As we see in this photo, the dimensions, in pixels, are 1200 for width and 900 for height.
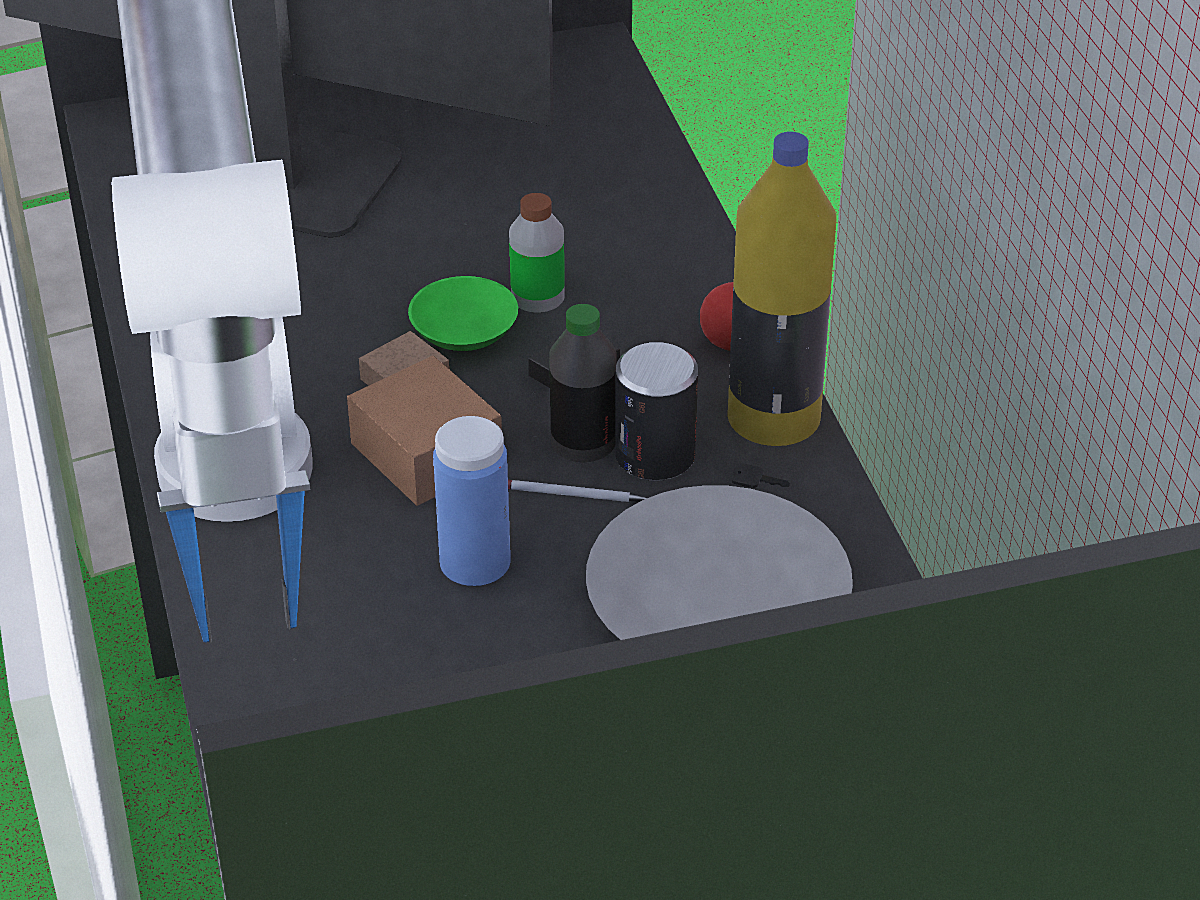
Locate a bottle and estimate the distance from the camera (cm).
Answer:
(582, 388), 218.5 cm

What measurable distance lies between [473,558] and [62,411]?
51.40 inches

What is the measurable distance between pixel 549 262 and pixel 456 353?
127mm

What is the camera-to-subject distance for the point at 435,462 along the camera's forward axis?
2047mm

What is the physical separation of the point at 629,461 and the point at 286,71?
57.9 cm

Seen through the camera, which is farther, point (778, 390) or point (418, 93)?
point (418, 93)

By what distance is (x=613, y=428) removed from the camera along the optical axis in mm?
2241

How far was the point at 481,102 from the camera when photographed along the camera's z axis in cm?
242.4

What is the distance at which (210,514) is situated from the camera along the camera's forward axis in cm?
217.6

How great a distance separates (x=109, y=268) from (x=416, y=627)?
24.00 inches

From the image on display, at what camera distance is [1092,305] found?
7.876 feet

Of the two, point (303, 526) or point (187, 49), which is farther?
point (303, 526)

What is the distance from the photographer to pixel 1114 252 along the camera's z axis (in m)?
2.328

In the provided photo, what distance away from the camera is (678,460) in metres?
2.212

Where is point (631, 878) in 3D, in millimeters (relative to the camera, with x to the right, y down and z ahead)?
(19, 258, 1463)

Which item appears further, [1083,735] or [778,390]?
[778,390]

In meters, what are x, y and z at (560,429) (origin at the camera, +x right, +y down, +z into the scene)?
(-0.036, -0.019, 2.229)

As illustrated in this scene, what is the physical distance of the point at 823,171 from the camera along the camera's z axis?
4.185 meters
